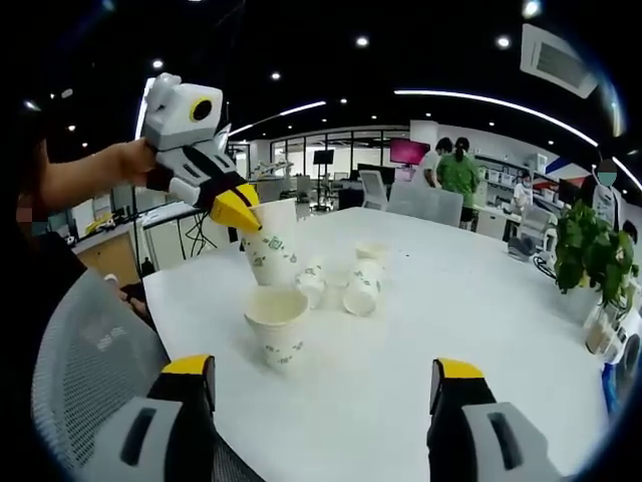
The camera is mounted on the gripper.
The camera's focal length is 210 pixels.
which is deeper the long white table at pixel (482, 332) or the lifted paper cup at pixel (269, 246)
Of the long white table at pixel (482, 332) and the lifted paper cup at pixel (269, 246), the more remote from the camera is the long white table.
Which object lies further away from the lens, the point at (335, 138) or the upright cup at pixel (276, 326)?
Of the point at (335, 138) and the upright cup at pixel (276, 326), the one with the larger depth is the point at (335, 138).
What's the camera depth reading for the point at (167, 151)?
The scene depth at the point at (167, 151) is 0.147 meters.
Give me the range from the camera to the point at (412, 164).
Looking through the camera, the point at (412, 164) is about 2.708 meters away.
